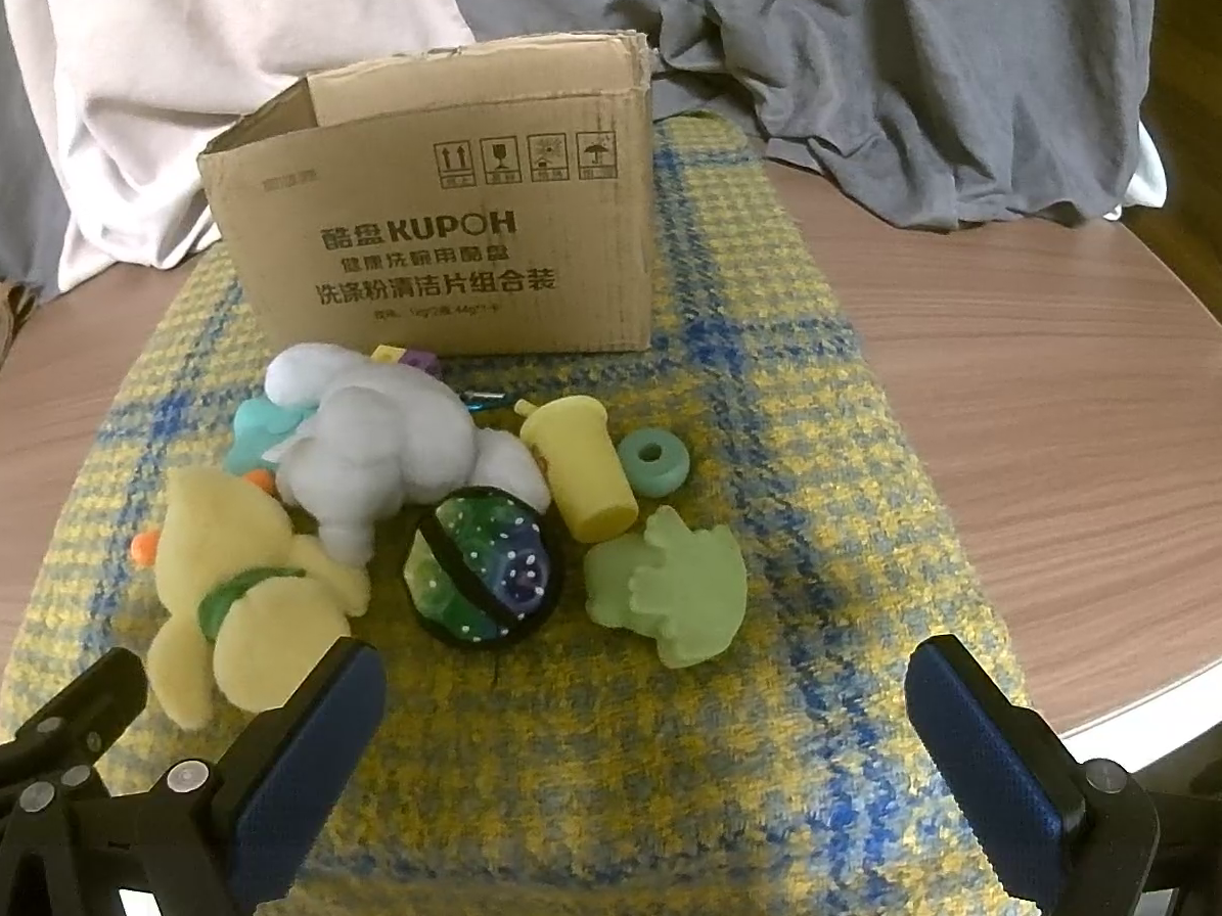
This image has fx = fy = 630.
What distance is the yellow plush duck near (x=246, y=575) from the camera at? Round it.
The yellow plush duck near (x=246, y=575) appears at a camera distance of 21 cm.
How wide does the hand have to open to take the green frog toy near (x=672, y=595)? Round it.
To fit around the green frog toy near (x=672, y=595), the fingers should spread 6 cm.
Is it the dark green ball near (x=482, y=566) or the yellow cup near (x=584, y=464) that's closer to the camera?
The dark green ball near (x=482, y=566) and the yellow cup near (x=584, y=464) differ in depth, and the closer of them is the dark green ball.
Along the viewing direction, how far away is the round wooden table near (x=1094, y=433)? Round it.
Along the camera's viewing axis, the round wooden table near (x=1094, y=433) is 31 cm out.
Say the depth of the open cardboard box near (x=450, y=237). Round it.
The open cardboard box near (x=450, y=237) lies at roughly 28 cm from the camera.
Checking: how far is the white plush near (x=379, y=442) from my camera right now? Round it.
Looking through the camera, the white plush near (x=379, y=442) is about 24 cm away.
